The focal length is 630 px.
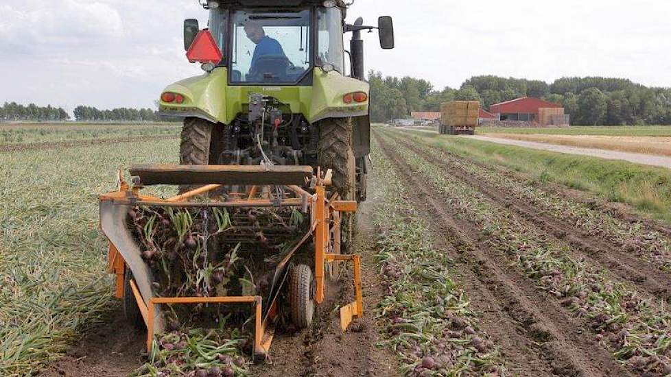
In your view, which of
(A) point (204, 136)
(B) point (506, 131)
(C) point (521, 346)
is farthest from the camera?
(B) point (506, 131)

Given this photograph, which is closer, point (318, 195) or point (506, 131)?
point (318, 195)

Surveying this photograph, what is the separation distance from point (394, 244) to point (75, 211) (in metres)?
4.71

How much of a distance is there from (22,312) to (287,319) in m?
2.01

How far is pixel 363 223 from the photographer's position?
9.94 metres

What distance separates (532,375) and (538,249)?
12.1 ft

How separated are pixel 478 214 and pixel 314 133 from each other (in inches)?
189

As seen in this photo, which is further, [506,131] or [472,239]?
[506,131]

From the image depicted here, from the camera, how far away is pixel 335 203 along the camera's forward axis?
18.5 feet

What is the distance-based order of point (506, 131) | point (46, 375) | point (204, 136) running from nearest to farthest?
point (46, 375)
point (204, 136)
point (506, 131)

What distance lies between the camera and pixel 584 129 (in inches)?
2468

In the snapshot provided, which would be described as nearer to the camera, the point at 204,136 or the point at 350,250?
the point at 204,136

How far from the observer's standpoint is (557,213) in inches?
425

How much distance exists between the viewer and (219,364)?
4.05 metres

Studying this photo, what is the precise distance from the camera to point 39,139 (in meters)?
35.2

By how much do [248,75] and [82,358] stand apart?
3557 millimetres

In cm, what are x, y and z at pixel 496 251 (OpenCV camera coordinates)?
(201, 78, 788)

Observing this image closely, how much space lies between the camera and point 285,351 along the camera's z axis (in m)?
4.47

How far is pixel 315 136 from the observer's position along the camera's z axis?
667 cm

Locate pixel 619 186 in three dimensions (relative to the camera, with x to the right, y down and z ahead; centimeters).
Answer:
(613, -4, 1360)

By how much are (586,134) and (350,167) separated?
43960mm

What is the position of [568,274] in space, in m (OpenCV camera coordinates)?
(2.38, 0.88, 6.43)

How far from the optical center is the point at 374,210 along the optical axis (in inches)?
435
